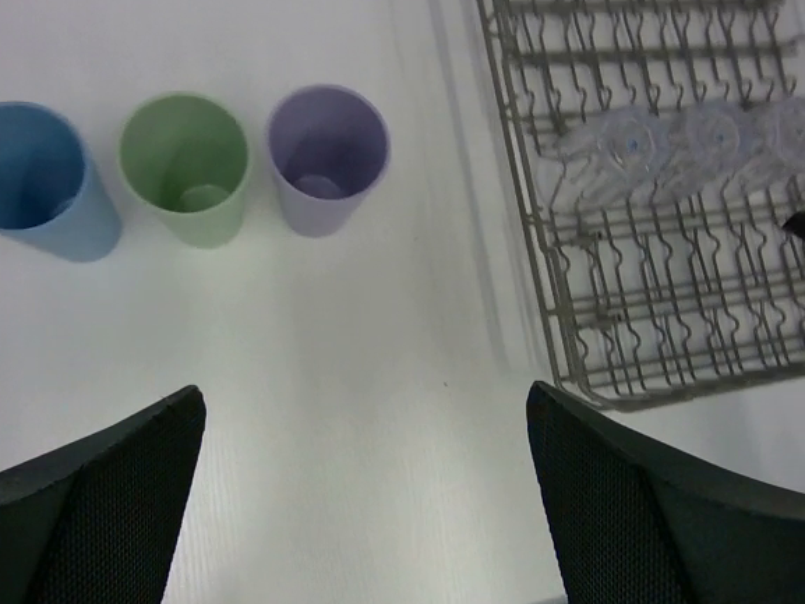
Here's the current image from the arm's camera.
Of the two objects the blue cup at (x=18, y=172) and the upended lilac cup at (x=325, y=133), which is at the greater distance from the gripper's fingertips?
the blue cup

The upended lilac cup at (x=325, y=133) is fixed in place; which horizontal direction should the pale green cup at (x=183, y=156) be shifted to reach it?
right

